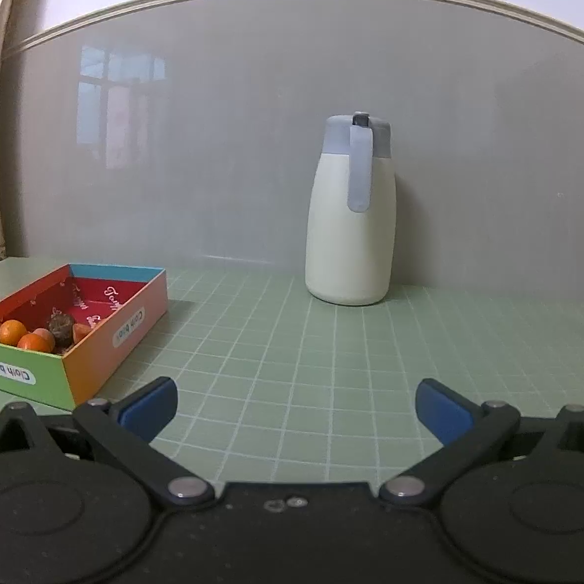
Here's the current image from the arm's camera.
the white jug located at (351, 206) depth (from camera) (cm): 43
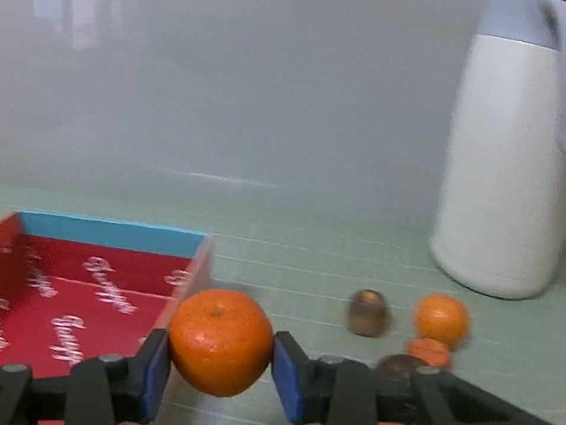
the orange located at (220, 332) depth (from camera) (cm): 12
